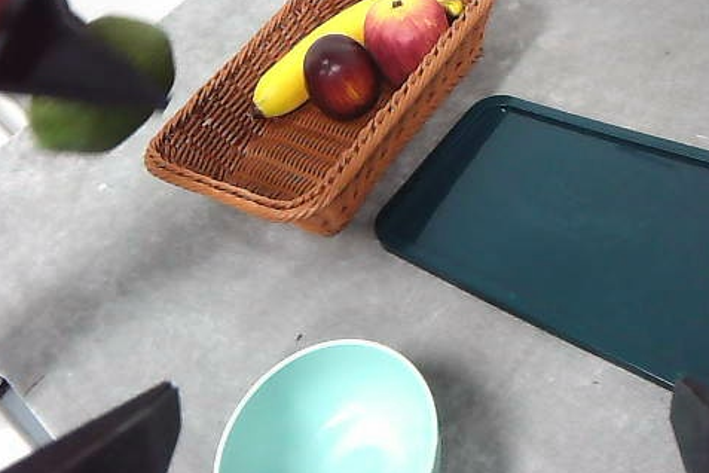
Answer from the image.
- What's the z-distance of the dark maroon fruit from the camera?
- 52.4 centimetres.
- At which pixel can you see the held avocado, and how far away, in centimetres?
- 83,124, 35.2 centimetres
- Where in the image can you see a red-orange fruit?
- 403,30
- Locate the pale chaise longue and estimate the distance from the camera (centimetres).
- There isn't a pale chaise longue in this view.
